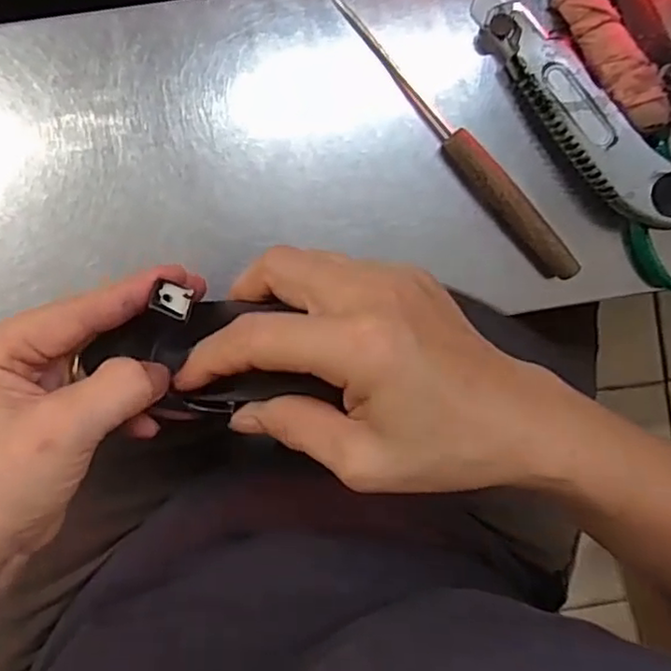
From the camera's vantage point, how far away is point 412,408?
0.733 ft

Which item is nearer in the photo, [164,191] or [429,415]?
[429,415]

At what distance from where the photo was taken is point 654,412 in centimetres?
134.0

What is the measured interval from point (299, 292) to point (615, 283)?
231 millimetres

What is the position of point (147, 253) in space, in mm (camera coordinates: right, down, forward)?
(-104, -45, 336)

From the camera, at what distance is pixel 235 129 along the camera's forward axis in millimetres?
339

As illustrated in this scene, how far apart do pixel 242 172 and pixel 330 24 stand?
0.094 meters

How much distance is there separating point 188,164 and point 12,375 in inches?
6.29

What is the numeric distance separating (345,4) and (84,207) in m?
0.180

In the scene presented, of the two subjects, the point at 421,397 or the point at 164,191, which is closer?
the point at 421,397

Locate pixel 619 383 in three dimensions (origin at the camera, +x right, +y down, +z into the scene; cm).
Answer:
(56.7, 9.3, 137.1)

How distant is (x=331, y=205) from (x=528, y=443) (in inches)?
6.68

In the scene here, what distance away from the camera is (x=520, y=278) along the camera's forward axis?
372mm

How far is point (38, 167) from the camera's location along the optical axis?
0.321m

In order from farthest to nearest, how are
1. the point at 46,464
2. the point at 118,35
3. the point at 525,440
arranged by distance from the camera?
the point at 118,35 → the point at 525,440 → the point at 46,464

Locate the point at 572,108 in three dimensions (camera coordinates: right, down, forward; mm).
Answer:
(122, -120, 343)

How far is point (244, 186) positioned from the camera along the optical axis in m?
0.342

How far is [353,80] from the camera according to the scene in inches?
13.58

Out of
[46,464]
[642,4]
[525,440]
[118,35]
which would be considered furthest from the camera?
[642,4]

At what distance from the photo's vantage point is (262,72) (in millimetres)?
339

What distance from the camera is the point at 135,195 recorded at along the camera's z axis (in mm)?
331

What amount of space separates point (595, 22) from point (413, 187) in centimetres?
12.6

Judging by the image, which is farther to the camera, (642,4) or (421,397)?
(642,4)
